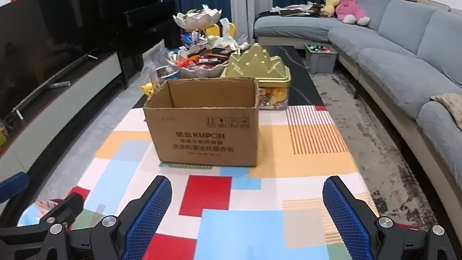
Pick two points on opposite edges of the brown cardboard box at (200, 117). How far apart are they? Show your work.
Actual size ≈ 20.9 cm
Opposite edges: (200, 78), (200, 164)
Size in pixels = 164 − 78 = 86 px
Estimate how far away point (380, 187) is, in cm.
81.3
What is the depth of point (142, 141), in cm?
55.4
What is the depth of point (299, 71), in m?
0.91
